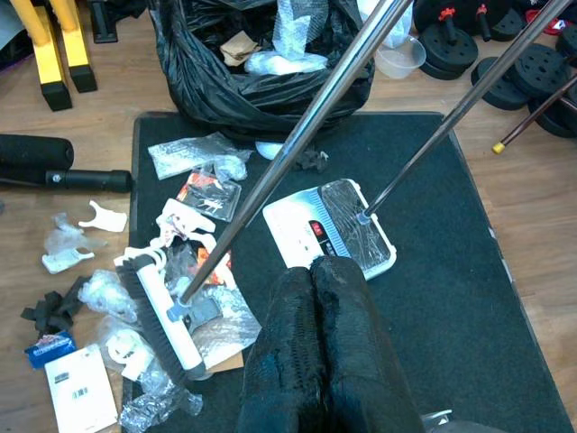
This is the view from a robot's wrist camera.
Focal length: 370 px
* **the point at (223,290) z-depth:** 0.74 meters
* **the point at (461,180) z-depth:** 0.96 meters
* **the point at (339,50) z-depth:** 0.87 meters
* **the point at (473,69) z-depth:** 1.13 meters
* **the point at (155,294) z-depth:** 0.64 meters
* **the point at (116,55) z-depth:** 0.98 meters
